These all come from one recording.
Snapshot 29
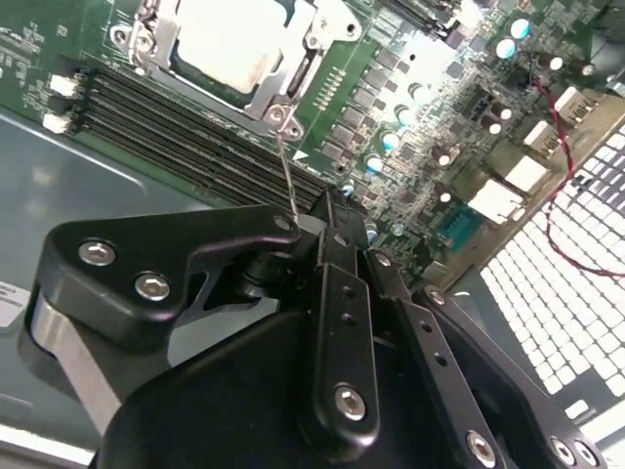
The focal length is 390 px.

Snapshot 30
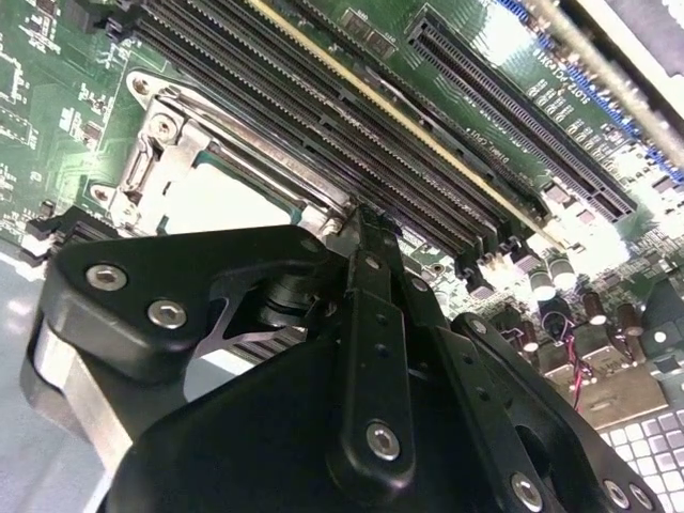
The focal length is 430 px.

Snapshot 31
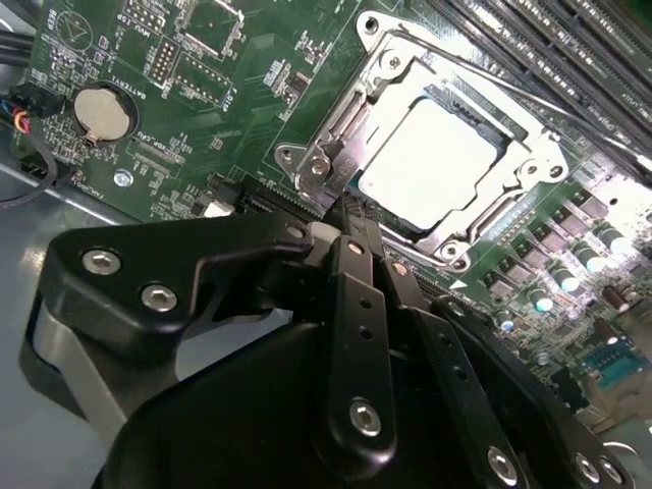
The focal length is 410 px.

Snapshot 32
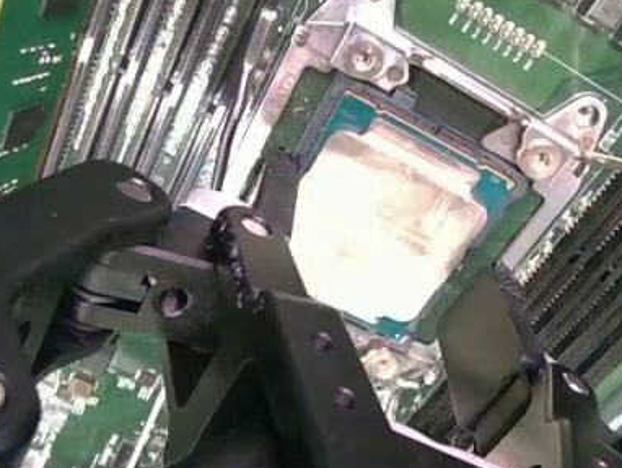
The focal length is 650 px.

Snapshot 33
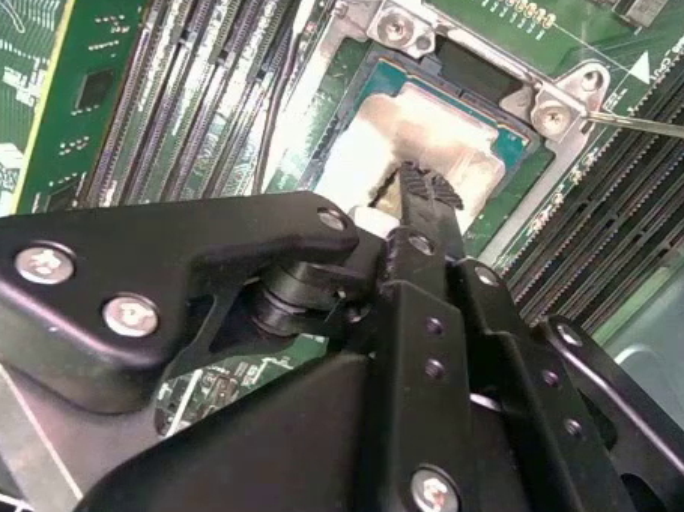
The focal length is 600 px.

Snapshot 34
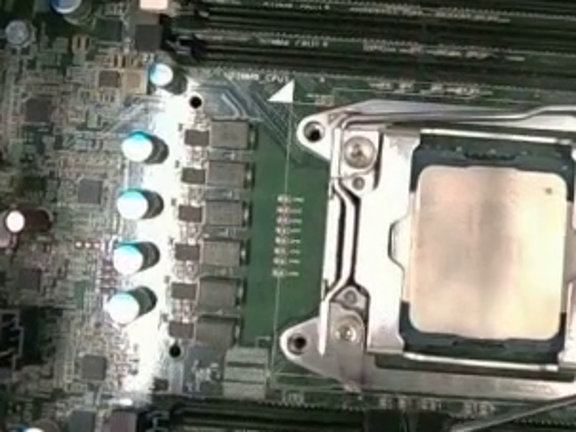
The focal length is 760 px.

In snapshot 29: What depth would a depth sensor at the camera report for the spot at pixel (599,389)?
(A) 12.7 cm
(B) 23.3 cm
A

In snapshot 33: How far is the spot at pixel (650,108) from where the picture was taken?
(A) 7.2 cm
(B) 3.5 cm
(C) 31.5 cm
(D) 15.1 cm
D

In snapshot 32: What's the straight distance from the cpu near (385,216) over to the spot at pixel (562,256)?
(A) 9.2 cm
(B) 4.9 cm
B

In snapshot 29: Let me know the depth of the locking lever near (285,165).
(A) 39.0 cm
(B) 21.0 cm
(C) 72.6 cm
B

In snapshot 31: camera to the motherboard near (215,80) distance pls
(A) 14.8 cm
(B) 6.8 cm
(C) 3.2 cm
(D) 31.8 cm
A

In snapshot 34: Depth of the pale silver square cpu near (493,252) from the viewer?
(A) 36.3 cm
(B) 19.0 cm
B

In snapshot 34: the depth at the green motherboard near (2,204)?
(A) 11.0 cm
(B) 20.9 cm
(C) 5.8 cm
B

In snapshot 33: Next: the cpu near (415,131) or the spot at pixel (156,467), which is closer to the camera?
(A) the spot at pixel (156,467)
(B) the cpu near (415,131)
A

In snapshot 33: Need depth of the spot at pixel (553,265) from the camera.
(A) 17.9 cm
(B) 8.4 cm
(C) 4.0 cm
A

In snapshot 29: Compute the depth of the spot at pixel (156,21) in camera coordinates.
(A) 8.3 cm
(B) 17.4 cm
B

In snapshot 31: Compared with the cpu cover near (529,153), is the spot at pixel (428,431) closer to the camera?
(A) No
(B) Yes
B

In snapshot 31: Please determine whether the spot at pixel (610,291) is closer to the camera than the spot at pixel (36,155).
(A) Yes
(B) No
B

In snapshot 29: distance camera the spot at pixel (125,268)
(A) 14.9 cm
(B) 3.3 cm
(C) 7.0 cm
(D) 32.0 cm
C

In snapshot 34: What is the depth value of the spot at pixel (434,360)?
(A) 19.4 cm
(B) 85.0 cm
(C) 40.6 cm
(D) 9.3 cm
A

